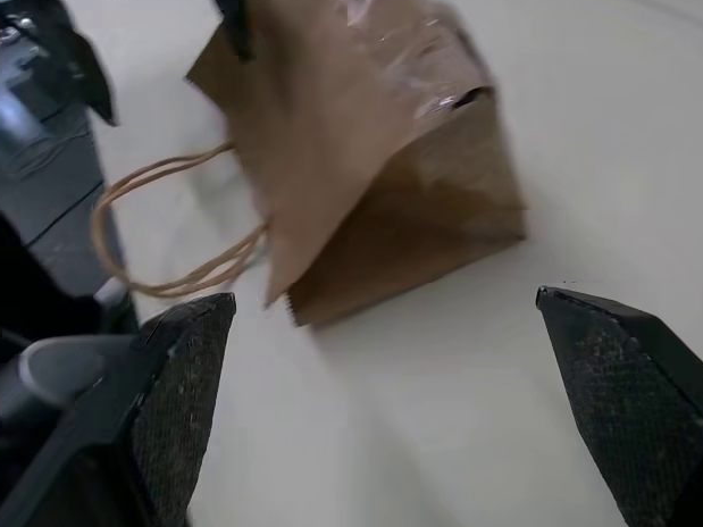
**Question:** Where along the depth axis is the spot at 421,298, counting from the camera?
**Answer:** 0.219 metres

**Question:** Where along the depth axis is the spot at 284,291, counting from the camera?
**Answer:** 0.197 metres

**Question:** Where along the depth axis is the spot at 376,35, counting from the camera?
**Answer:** 0.183 metres

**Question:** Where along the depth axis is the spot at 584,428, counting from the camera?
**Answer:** 0.084 metres

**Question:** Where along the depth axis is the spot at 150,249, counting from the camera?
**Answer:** 0.280 metres

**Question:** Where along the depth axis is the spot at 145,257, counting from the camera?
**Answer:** 0.277 metres

